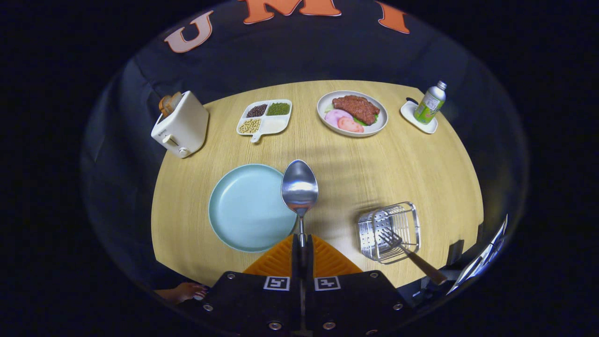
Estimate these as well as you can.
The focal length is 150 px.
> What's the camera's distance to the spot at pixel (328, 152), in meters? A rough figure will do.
0.35 m
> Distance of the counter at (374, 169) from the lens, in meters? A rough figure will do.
0.32 m
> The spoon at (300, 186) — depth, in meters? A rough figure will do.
0.16 m
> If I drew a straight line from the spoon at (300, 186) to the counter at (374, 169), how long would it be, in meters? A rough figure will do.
0.23 m
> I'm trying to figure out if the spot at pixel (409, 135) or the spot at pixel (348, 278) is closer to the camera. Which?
the spot at pixel (348, 278)
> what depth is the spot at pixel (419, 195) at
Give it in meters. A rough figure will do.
0.27 m
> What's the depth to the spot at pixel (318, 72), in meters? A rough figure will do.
0.53 m
